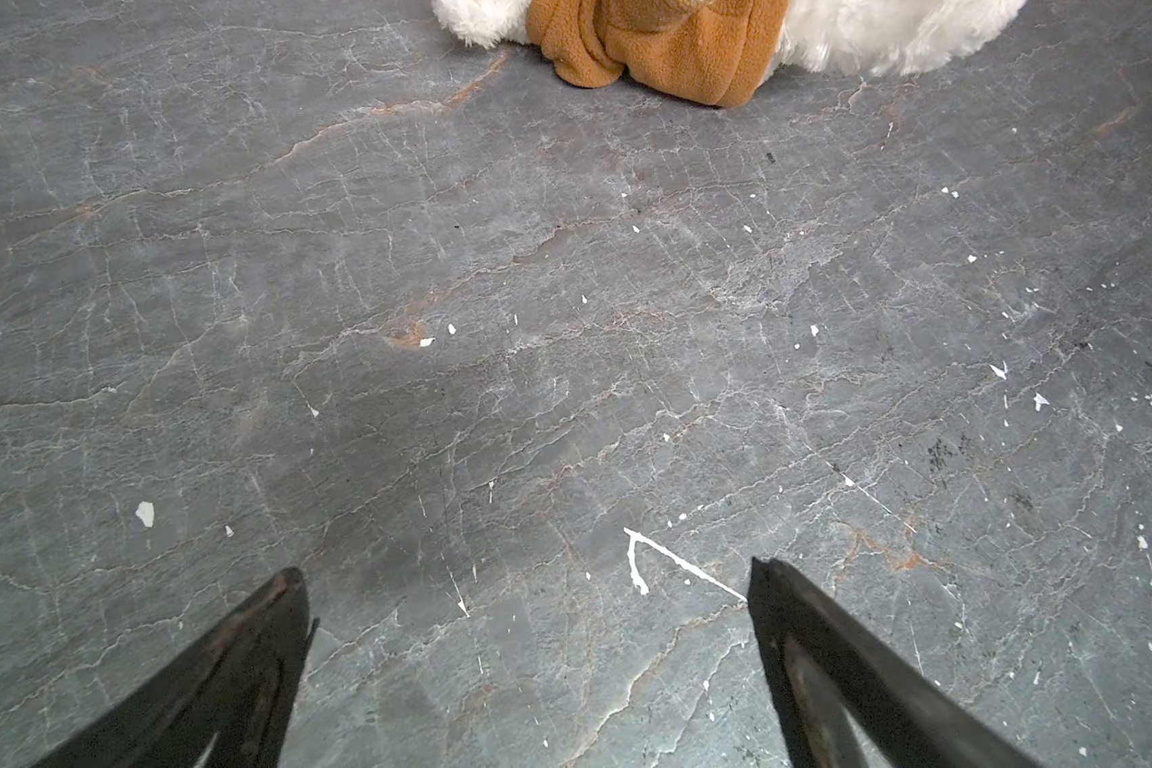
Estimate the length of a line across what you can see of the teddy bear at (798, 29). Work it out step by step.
True size ≈ 28.3 cm
Edge pixels: (448, 29), (1002, 29)
Size in the image = 1002 - 448 = 554 px
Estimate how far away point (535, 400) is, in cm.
22.4
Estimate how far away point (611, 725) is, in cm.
17.6
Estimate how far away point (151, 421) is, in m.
0.201
